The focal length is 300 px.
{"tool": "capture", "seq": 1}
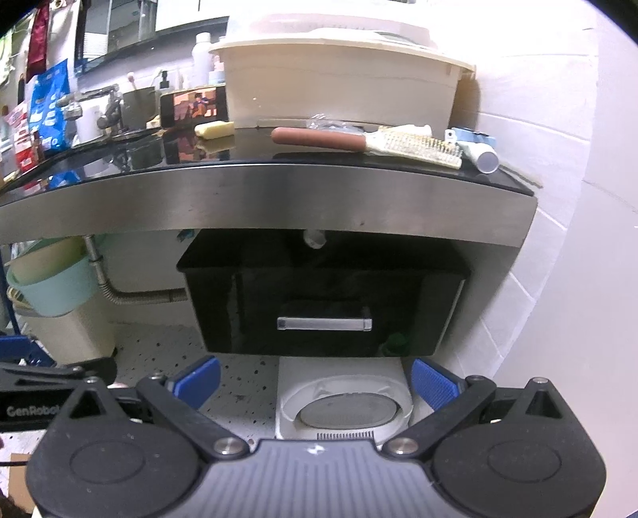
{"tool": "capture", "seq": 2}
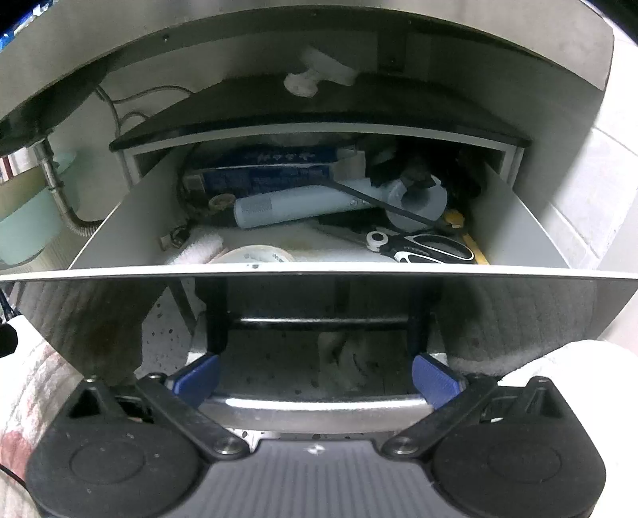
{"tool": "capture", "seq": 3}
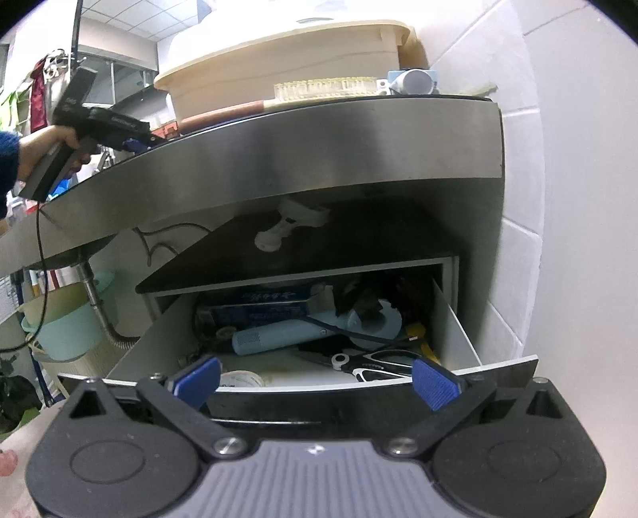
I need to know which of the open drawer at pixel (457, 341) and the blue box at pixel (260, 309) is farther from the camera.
My answer is the blue box.
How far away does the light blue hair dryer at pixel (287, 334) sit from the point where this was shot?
Maybe 43.7 centimeters.
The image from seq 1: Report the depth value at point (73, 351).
Maybe 75.4 centimeters.
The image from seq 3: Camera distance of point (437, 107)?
Estimated at 21.7 centimeters.
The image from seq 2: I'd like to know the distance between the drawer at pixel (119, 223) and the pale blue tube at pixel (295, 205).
roughly 19.5 centimeters
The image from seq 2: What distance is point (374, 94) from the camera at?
Around 31.6 centimeters.
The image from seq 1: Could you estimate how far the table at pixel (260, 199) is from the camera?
It's roughly 28.7 centimeters from the lens.
